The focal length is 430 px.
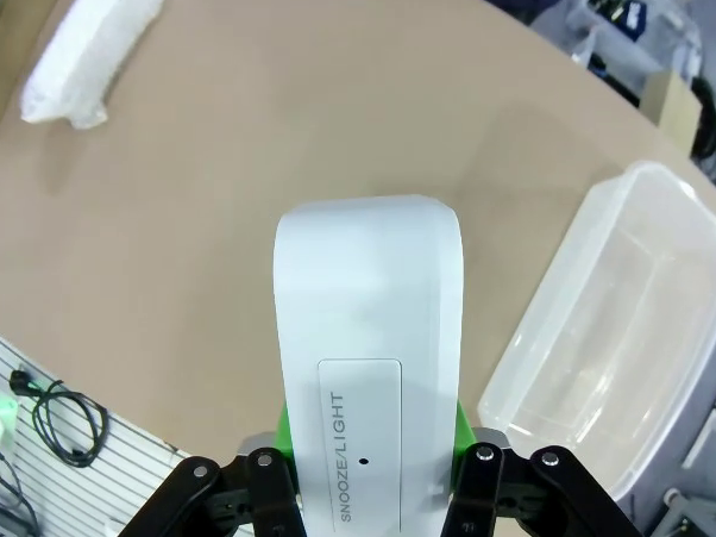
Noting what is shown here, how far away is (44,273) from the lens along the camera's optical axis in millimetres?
405

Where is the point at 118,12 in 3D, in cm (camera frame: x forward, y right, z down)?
(31.4, -22.6, -24.3)

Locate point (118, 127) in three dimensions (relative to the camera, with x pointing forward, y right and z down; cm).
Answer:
(39.0, -25.1, -14.8)

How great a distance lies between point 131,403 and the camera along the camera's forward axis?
0.431m

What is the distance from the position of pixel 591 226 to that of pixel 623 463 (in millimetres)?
271

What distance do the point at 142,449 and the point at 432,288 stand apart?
2.159 ft

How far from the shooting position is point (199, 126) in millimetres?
397

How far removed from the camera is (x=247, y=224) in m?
0.413

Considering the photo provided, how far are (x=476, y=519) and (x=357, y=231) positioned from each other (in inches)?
2.72

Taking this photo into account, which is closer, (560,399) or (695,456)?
(560,399)

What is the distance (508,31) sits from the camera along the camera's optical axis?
0.398m

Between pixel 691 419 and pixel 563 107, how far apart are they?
1848 millimetres

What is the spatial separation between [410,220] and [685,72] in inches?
75.30

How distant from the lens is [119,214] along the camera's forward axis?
40.3cm

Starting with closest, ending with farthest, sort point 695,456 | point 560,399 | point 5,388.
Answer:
1. point 560,399
2. point 5,388
3. point 695,456

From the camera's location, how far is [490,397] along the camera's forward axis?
1.385ft

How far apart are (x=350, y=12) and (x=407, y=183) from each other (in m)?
0.188

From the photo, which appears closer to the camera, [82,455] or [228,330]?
[228,330]

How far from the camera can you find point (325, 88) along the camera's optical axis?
0.399 metres

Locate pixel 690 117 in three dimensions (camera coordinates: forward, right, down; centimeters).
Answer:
(109.1, 111.6, -52.4)

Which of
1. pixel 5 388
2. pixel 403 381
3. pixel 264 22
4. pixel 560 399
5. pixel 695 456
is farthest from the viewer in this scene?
pixel 695 456

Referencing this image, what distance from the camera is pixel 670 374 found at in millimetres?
388
